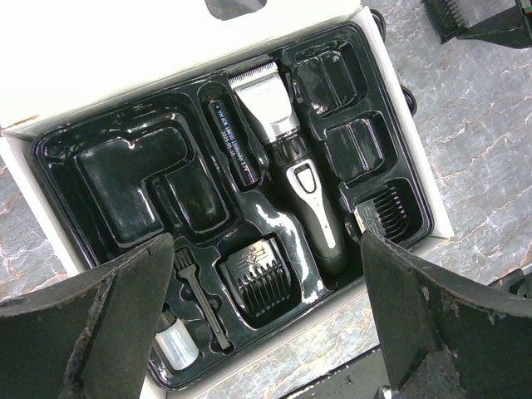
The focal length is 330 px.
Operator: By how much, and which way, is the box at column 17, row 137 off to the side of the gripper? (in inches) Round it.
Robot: left 6
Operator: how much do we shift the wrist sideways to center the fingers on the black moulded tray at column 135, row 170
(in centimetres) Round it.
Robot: left 10
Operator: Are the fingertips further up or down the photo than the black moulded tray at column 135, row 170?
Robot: down
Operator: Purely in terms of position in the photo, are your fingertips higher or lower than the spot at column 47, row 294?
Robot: higher
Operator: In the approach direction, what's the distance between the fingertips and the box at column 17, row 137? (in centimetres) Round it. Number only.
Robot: 7
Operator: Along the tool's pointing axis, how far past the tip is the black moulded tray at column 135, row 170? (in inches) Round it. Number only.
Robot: 4
